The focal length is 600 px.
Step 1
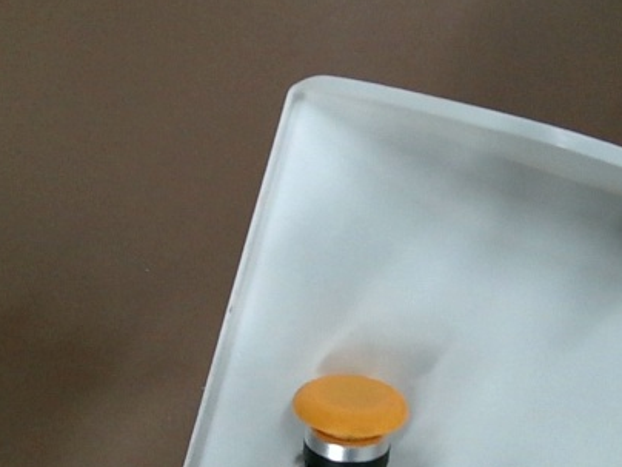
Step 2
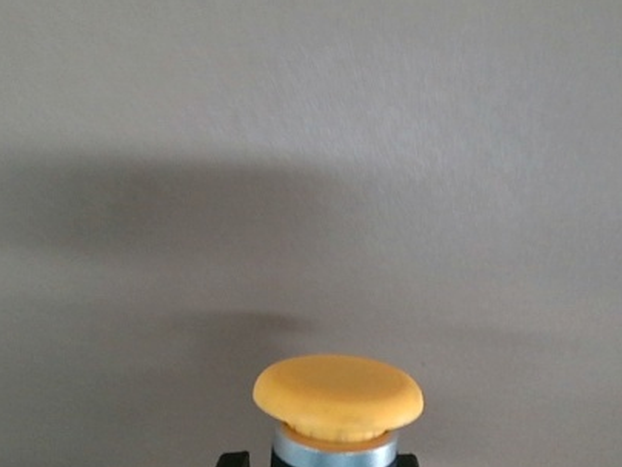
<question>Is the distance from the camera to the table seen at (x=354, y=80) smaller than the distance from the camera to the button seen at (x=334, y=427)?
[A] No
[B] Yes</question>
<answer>[A] No</answer>
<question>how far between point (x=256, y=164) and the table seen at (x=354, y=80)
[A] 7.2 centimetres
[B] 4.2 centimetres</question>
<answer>[B] 4.2 centimetres</answer>
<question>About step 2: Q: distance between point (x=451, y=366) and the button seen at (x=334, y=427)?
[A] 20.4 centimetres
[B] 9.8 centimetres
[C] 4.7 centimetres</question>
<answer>[B] 9.8 centimetres</answer>
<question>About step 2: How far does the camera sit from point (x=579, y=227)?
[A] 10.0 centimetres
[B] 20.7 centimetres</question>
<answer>[B] 20.7 centimetres</answer>
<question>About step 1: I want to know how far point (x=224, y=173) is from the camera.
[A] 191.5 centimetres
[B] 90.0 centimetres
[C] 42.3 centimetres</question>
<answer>[C] 42.3 centimetres</answer>
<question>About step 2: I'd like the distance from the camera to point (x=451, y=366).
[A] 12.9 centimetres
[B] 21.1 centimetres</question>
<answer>[B] 21.1 centimetres</answer>
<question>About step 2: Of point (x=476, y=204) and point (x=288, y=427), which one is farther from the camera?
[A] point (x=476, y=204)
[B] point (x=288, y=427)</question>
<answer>[A] point (x=476, y=204)</answer>
